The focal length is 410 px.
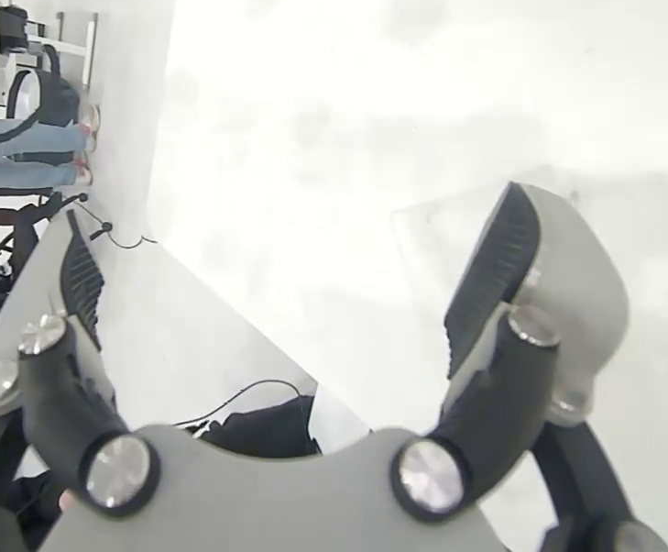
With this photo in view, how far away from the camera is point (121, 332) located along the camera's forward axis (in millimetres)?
2277

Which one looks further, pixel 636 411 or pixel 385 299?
pixel 385 299

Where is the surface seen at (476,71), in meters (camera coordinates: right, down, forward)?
(0.089, -0.130, 0.247)

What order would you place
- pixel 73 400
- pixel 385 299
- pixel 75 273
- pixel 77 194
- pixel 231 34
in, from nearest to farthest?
pixel 73 400, pixel 75 273, pixel 385 299, pixel 231 34, pixel 77 194

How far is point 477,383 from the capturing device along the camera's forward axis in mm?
79

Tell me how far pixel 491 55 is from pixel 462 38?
24 mm

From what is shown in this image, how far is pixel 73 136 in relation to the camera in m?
2.258

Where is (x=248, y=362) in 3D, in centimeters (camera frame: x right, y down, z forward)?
(-33.3, 30.3, 161.0)

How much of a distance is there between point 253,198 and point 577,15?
0.285m

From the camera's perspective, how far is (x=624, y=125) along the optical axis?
0.703 feet

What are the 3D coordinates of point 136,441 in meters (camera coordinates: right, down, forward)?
(-0.030, 0.024, 0.064)

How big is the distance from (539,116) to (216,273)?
33.5 centimetres

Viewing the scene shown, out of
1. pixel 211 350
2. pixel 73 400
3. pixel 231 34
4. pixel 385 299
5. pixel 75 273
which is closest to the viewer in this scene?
pixel 73 400

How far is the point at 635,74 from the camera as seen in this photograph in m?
0.207

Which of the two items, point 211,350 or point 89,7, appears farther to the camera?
point 89,7

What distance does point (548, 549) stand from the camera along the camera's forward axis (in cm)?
8.2

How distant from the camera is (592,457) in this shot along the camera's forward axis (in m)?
0.085

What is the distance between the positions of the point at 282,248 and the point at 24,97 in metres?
2.998

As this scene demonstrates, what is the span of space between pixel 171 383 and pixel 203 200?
1.730 m

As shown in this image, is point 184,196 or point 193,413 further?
point 193,413

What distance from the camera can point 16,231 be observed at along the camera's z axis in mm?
2199

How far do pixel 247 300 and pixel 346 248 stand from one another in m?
0.138

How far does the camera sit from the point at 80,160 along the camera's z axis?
7.770ft
